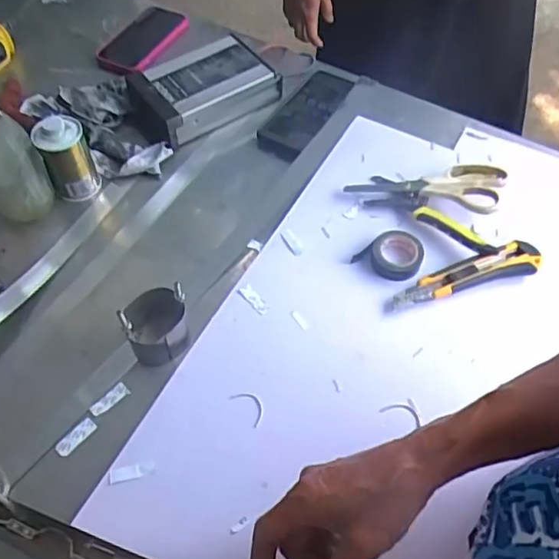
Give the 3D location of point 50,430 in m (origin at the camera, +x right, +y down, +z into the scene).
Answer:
(-0.216, 0.142, 0.544)

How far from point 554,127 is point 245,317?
1.709 meters

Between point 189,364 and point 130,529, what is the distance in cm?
16.0

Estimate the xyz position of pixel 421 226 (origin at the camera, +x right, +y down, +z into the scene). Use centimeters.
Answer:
(16.1, -6.0, 65.8)

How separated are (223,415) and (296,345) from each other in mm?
104

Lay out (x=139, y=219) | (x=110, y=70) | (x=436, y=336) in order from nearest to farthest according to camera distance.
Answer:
(x=436, y=336) < (x=139, y=219) < (x=110, y=70)

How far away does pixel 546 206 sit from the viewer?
0.693m

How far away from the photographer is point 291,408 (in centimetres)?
55.4

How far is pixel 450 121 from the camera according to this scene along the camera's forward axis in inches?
31.00

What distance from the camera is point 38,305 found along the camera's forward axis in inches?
24.66

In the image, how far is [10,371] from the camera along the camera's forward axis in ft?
1.875

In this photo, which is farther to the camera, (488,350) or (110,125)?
(110,125)

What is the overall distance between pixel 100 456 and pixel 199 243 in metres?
0.261

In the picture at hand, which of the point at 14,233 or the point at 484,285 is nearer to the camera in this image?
the point at 484,285

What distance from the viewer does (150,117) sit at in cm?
76.8

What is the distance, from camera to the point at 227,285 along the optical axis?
0.648 metres

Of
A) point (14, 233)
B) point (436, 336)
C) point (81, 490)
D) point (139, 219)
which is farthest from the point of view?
point (139, 219)

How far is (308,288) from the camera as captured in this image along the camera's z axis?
629 millimetres

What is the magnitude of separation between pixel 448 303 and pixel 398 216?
12.9 centimetres

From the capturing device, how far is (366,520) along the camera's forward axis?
14.71 inches

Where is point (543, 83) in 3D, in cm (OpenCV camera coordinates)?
(88.8, -66.1, 194.6)

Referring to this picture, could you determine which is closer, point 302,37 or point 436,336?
point 436,336

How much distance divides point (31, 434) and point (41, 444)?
0.043 ft
